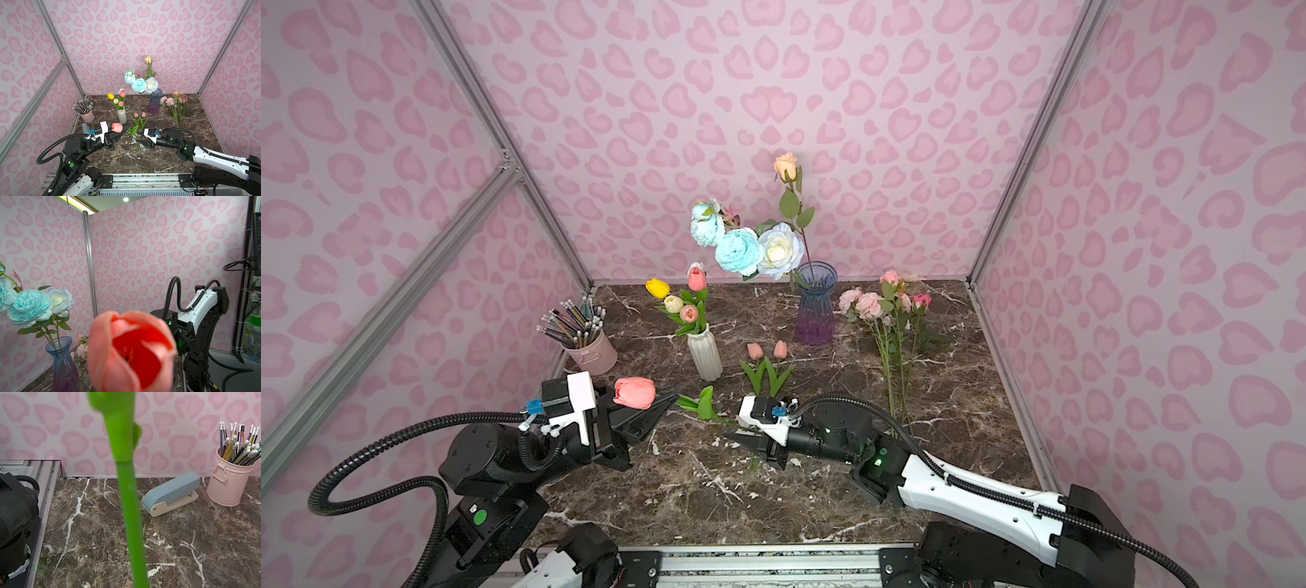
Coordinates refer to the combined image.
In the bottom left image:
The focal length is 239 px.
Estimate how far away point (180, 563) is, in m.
0.447
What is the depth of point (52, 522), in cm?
48.1
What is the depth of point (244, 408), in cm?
70.7
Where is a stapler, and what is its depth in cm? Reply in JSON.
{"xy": [170, 492], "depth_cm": 53.3}
